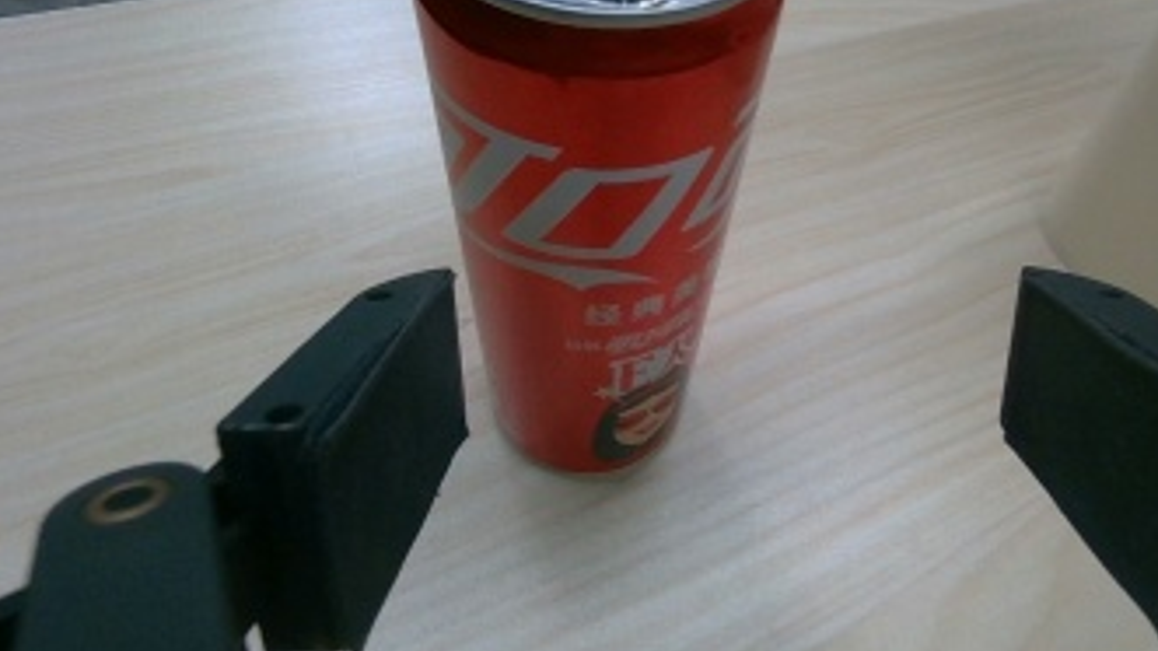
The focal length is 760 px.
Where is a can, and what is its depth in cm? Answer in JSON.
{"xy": [599, 47], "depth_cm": 9.8}
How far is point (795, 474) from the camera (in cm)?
21.5
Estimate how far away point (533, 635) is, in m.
0.18
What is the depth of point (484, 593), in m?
0.19
